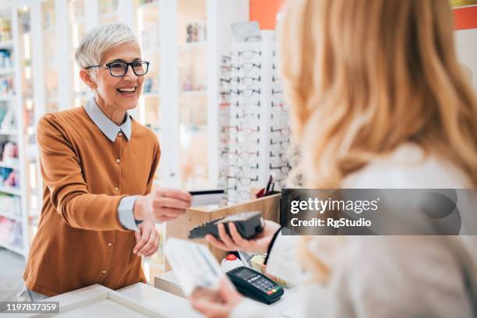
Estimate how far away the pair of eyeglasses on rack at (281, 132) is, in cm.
285.7
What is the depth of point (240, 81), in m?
2.822
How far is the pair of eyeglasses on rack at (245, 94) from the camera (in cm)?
282.1
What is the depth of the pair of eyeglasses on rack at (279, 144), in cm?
286.1
